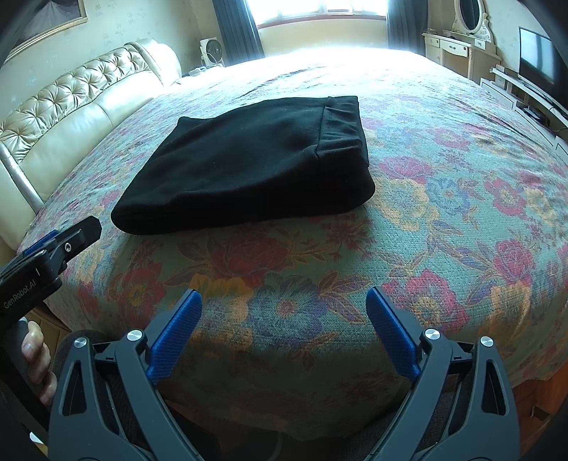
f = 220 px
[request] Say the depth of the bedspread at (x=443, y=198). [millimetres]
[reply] 192
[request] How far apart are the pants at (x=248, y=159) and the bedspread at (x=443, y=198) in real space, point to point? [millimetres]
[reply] 222
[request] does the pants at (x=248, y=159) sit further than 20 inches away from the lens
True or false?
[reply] False.
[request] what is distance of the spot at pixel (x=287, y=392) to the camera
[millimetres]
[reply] 123
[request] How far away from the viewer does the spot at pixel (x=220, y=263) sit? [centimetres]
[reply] 19.6
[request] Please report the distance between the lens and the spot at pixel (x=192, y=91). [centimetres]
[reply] 81.9
